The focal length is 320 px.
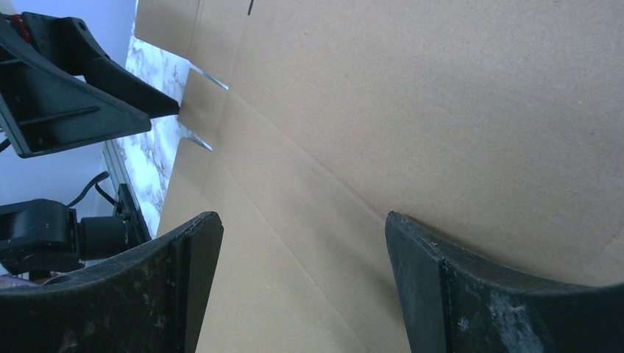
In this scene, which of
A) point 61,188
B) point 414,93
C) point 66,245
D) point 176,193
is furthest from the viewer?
point 61,188

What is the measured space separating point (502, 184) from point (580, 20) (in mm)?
59

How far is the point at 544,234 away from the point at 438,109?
63mm

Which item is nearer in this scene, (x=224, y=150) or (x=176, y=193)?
(x=224, y=150)

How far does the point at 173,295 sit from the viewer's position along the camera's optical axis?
100 mm

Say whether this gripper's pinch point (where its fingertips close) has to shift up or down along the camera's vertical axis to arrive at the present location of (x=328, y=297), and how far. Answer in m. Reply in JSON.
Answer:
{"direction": "down", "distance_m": 0.050}

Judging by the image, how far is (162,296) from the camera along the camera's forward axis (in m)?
0.092

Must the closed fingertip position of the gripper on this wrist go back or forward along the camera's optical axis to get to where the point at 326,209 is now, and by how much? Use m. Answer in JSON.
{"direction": "forward", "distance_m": 0.038}

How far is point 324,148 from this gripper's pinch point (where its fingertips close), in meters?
0.055

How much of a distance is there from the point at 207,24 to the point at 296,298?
27.1 cm

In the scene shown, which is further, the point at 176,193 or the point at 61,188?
the point at 61,188

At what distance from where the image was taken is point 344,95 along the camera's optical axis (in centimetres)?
17.8

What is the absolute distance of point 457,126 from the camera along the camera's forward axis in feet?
0.435

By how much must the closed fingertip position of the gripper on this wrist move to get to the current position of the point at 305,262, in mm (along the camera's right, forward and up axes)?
(0, 50, -33)

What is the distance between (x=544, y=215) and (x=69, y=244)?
0.498 metres

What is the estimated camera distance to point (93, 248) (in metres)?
0.433

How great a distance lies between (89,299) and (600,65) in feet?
0.501

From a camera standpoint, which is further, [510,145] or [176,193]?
[176,193]

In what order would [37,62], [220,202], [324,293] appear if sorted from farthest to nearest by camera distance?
[220,202] → [37,62] → [324,293]

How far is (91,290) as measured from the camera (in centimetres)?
6.4

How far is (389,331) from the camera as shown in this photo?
15.3cm

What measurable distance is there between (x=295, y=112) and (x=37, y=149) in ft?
0.622

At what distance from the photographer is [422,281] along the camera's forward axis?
10.0cm

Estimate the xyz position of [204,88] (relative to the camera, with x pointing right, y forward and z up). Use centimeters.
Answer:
(-10.9, 31.5, 8.9)

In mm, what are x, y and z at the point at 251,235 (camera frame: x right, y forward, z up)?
(-48, 245, -44)

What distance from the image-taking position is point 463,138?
0.130 m

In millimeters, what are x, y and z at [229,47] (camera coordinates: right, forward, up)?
(-74, 279, 115)
